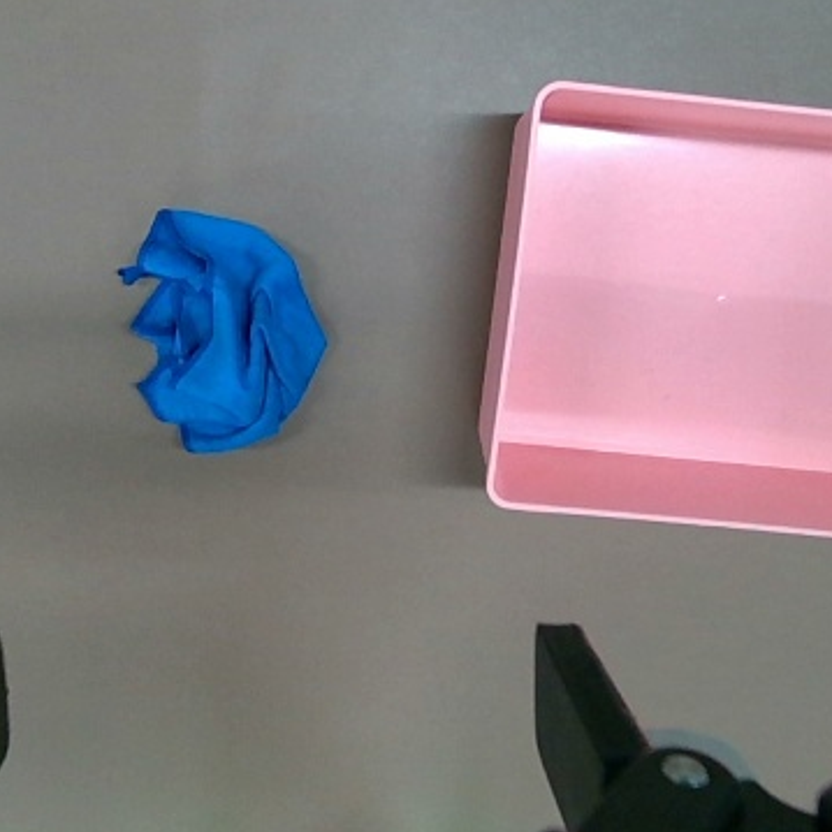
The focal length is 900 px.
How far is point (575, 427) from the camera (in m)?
0.613
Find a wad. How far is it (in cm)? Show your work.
Pixel: (225, 330)
Edge pixels: (207, 214), (245, 445)
Size in the image = sqrt((245 - 207)^2 + (445 - 214)^2) = 234 px
Physical size ≈ 15.2 cm
Distance = focal length * physical size / size in the image = 900 * 15.2 / 234 = 58.5 cm
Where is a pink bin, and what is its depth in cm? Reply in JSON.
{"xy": [742, 316], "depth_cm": 59.7}
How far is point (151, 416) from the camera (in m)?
0.620
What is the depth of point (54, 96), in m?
0.585
